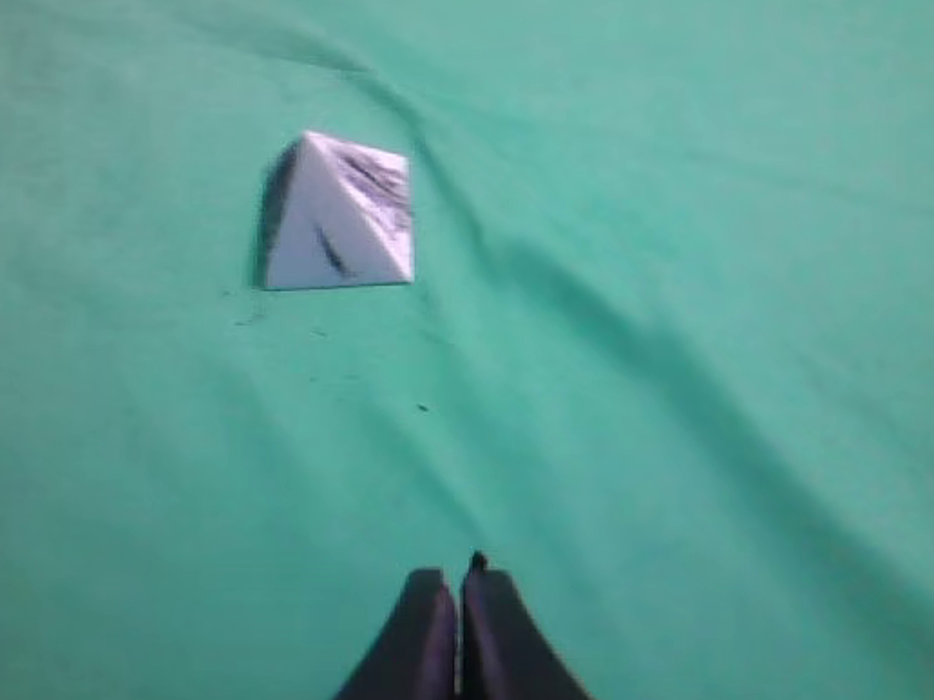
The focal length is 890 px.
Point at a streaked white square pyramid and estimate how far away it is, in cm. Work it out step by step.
Location: (348, 230)
Endpoints: (340, 140), (340, 286)
Size in pixels = 286 − 140 = 146 px
Actual size ≈ 5.8 cm
Depth = focal length × actual size / size in pixels = 890 × 5.8 / 146 = 35.4 cm
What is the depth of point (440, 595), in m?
0.104
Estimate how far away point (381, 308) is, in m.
0.360
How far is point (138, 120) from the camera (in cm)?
39.9
